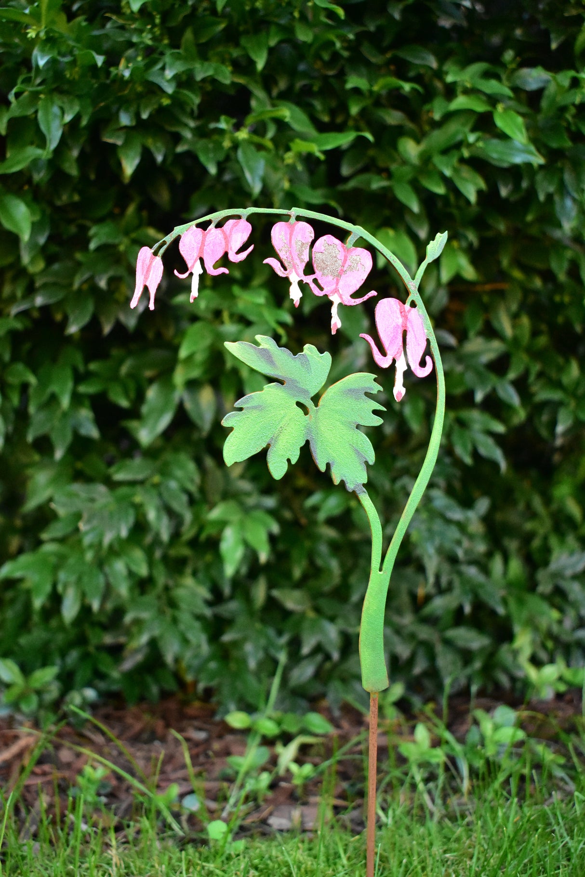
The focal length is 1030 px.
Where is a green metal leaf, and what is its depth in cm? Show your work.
Location: (344, 429)
Edges: (338, 483), (352, 374)
Size in pixels = sqrt((352 - 338)^2 + (483 - 374)^2) = 110 px
Physical size ≈ 7.7 cm
Distance = focal length * physical size / size in pixels = 1030 * 7.7 / 110 = 72.1 cm
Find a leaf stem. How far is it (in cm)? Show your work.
Location: (373, 526)
Edges: (361, 484), (379, 571)
Size in pixels = sqrt((379 - 361)^2 + (571 - 484)^2) = 89 px
Physical size ≈ 6.3 cm
Distance = focal length * physical size / size in pixels = 1030 * 6.3 / 89 = 72.9 cm
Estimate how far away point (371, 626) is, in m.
0.728
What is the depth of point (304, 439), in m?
0.715
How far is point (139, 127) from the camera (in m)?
0.962
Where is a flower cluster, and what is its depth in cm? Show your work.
Location: (293, 263)
Edges: (143, 247), (424, 332)
Size in pixels = sqrt((424 - 143)^2 + (332 - 247)^2) = 294 px
Physical size ≈ 20.6 cm
Distance = focal length * physical size / size in pixels = 1030 * 20.6 / 294 = 72.2 cm
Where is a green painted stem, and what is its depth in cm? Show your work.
Location: (377, 575)
Edges: (321, 214), (388, 684)
Size in pixels = sqrt((388 - 321)^2 + (684 - 214)^2) = 475 px
Physical size ≈ 33.8 cm
Distance = focal length * physical size / size in pixels = 1030 * 33.8 / 475 = 73.3 cm
